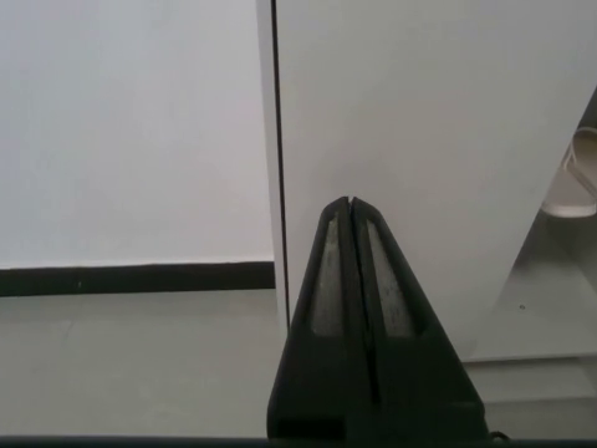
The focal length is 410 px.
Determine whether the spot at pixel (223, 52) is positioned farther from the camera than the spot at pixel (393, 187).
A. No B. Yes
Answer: B. Yes
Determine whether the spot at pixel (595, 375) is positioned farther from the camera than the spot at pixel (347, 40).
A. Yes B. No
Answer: A. Yes
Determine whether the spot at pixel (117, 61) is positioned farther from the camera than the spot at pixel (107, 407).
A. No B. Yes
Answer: A. No
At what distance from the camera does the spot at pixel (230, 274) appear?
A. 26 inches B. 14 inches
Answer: A. 26 inches
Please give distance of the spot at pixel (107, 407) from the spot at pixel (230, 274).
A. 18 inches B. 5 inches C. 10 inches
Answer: C. 10 inches
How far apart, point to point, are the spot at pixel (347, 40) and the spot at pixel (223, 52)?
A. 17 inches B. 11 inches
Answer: B. 11 inches
